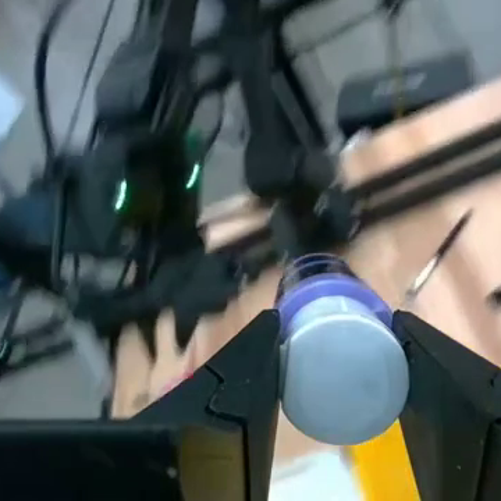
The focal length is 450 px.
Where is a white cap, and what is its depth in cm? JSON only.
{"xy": [344, 377], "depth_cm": 8.9}
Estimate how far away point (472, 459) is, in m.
0.064
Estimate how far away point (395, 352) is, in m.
0.087
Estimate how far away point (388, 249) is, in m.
0.606
